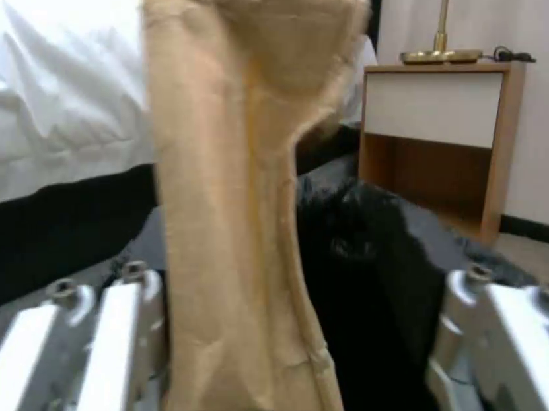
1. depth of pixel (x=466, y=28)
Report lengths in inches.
46.6 in.
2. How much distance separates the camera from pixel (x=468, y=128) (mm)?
916 mm.
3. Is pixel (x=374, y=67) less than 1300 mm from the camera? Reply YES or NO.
YES.
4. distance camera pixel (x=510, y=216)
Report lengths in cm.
115.1 cm.
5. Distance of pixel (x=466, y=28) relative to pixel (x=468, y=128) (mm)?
440 mm.
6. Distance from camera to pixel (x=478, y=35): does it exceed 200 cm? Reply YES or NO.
NO.
